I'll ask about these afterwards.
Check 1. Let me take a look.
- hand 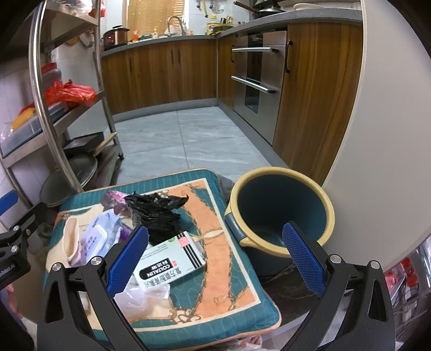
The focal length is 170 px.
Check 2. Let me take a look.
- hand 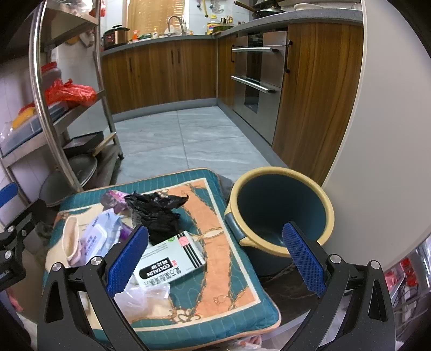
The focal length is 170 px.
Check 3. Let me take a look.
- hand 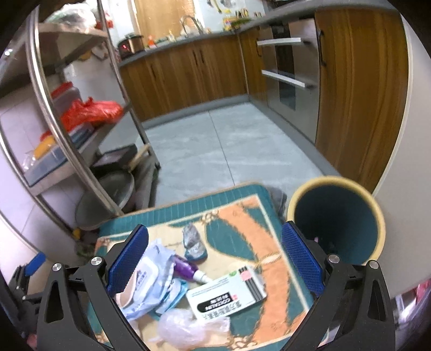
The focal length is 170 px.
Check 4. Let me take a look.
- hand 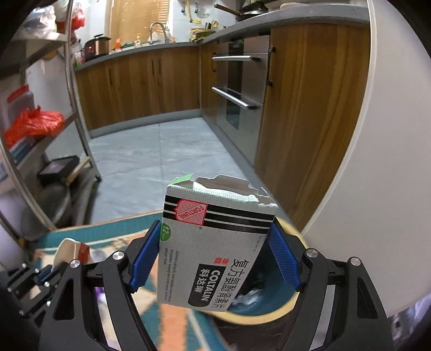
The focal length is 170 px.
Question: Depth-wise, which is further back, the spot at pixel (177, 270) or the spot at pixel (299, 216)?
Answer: the spot at pixel (299, 216)

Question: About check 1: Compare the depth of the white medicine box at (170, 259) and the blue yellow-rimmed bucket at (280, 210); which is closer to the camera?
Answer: the white medicine box

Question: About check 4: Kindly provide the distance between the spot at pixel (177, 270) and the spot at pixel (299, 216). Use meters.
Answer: 0.511 m

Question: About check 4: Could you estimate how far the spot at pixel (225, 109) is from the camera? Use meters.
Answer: 0.976 m

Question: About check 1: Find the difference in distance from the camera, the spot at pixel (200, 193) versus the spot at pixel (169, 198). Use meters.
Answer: 0.111 m

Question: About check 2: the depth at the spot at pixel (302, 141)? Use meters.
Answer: 0.587 m

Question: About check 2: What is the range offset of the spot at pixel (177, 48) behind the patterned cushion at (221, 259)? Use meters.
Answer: 0.874 m

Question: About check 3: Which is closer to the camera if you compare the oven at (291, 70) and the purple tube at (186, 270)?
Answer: the purple tube

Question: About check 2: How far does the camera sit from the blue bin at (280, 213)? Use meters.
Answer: 0.500 m

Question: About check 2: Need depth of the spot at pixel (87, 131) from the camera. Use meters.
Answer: 1.000 m

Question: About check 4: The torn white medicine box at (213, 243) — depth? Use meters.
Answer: 0.100 m

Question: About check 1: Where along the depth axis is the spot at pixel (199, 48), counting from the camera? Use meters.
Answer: 1.211 m

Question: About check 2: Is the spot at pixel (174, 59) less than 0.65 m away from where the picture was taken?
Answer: no

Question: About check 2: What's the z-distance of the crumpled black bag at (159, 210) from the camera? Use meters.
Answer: 0.282 m

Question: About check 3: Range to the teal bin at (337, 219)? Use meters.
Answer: 0.390 m

